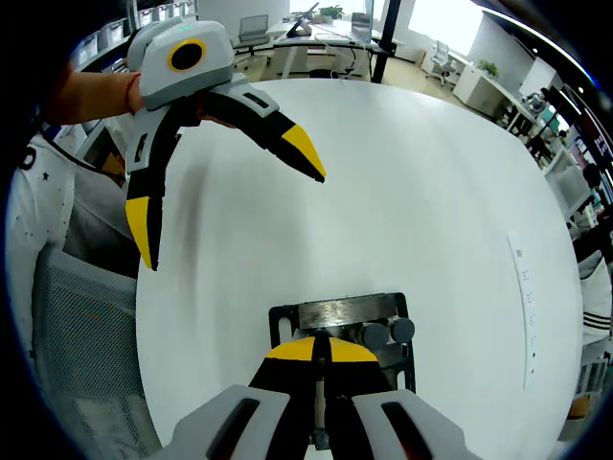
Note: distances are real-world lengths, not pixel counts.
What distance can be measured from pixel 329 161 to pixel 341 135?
65mm

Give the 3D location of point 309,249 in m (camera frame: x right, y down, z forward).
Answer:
(-0.006, 0.008, 0.210)

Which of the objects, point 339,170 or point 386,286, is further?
point 339,170

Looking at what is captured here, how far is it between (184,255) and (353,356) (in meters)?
0.21

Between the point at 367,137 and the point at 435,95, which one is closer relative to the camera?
the point at 367,137

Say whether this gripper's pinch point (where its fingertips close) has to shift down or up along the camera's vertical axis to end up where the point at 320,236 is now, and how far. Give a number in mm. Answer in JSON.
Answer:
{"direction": "up", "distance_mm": 67}

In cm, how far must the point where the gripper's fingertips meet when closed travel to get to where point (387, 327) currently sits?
4.8

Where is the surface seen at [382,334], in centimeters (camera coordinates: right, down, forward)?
(4.6, 6.4, 12.3)

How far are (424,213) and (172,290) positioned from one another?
1.060 feet

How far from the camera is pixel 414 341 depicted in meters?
0.18

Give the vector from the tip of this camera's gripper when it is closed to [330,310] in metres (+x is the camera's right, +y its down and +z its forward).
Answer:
(0.008, -0.009, 0.022)

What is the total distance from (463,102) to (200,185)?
11.508 feet

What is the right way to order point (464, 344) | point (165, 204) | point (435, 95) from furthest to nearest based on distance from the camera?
point (435, 95) > point (165, 204) > point (464, 344)

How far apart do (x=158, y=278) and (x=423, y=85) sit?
3356 millimetres

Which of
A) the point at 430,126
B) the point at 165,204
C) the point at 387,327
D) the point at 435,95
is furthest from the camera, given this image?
the point at 435,95

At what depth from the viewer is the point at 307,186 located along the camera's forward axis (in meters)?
0.24

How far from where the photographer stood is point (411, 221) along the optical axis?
0.753 ft

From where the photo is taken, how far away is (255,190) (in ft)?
0.78

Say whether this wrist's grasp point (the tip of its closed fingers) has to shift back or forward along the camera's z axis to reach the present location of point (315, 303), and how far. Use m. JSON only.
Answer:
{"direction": "forward", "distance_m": 0.025}

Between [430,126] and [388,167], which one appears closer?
[388,167]

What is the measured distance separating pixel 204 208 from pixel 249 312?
0.465ft

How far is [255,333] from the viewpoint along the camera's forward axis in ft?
0.57

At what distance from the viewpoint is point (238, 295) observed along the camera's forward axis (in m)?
0.19

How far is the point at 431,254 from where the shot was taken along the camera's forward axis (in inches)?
8.43

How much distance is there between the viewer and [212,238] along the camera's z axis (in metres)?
0.21

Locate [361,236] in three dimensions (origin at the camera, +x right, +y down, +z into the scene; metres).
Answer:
(0.051, -0.006, 0.219)

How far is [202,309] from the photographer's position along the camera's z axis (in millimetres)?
181
